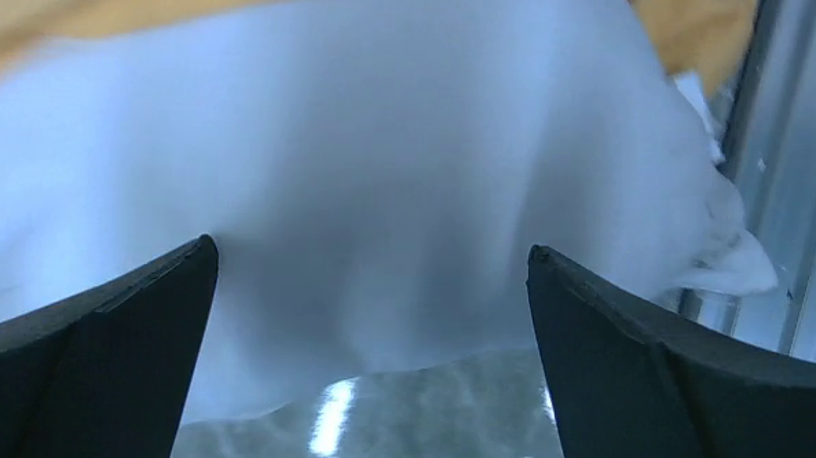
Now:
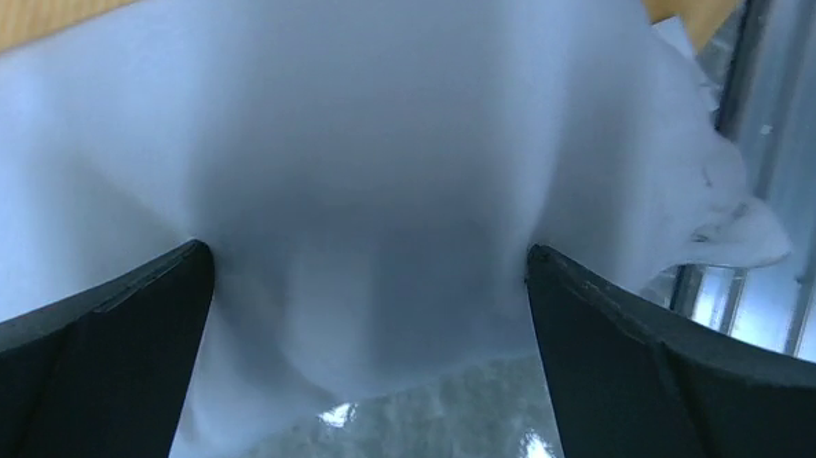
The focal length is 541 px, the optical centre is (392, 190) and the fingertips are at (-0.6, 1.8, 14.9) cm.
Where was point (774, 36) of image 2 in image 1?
[768, 88]
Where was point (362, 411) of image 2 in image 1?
[397, 398]
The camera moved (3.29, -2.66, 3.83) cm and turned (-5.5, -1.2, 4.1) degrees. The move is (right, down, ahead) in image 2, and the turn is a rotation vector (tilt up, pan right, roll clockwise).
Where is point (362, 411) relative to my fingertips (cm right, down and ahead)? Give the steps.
Same point in image 1: (397, 398)
Lens distortion: small
Corrected for the turn = (397, 398) rotated by (5.5, 1.2, -4.1) degrees = (421, 339)
Parallax in y = 339 − 411 = -72 px
Pixels from centre = 339 − 190 = 149 px
Depth = (focal length × move down − pixels from centre × move ahead) ÷ parallax = (541 × (-2.66) − 149 × 3.83) ÷ (-72) = (-1439.06 − 570.67) ÷ (-72) = -2009.73 ÷ (-72) = 27.9 cm
Right of the camera = (x − centre x) × depth ÷ focal length = (362 − 392) × 27.9 ÷ 541 = -1.5 cm
Down from the camera = (y − centre y) × depth ÷ focal length = (411 − 190) × 27.9 ÷ 541 = 11.4 cm
Offset = (right, down, depth) − fingertips = (-1.5, 11.4, 27.9) − (-0.6, 1.8, 14.9) = (-0.9, 9.6, 13.0) cm
Between the fingers? no
